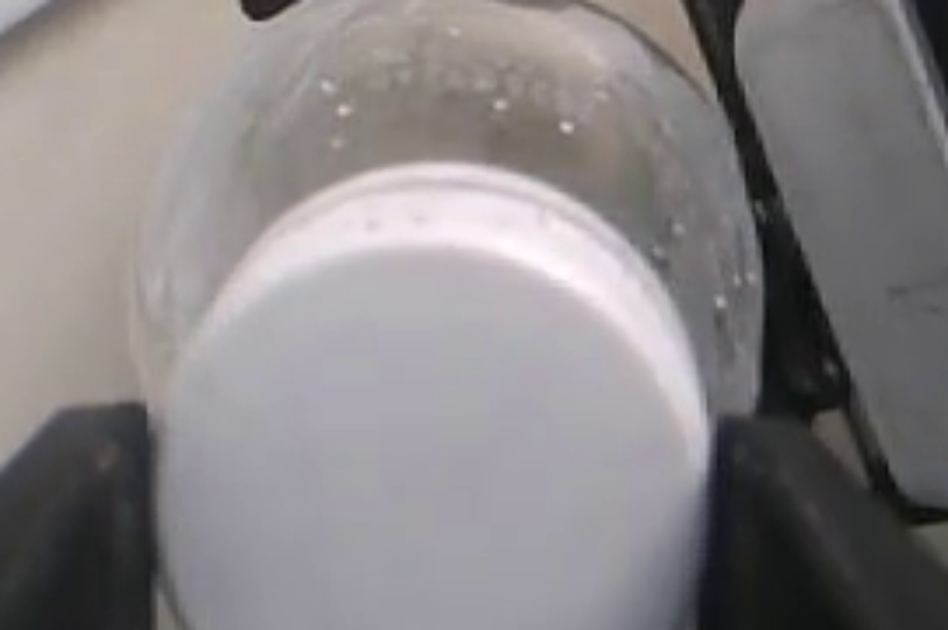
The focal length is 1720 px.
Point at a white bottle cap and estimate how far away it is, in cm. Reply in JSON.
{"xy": [439, 432], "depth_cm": 10.9}
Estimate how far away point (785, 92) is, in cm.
19.2
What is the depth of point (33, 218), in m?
0.343
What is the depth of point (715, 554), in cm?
11.4
